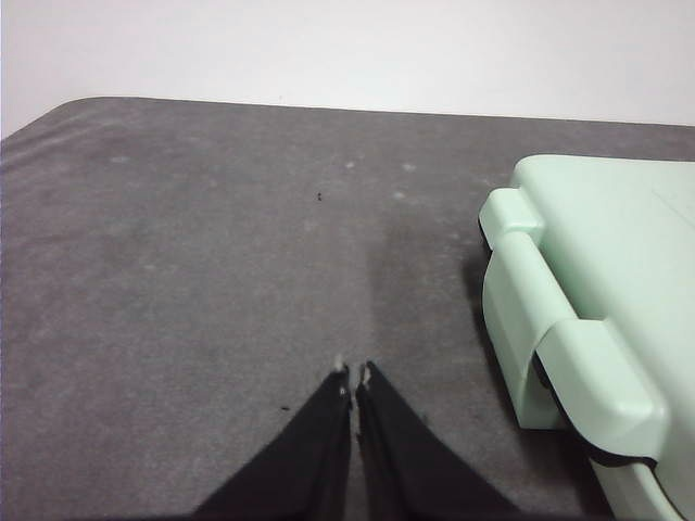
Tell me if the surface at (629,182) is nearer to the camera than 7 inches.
No
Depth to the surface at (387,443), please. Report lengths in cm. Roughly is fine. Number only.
8
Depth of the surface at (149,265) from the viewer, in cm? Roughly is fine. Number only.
35
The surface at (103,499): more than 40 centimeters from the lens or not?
No
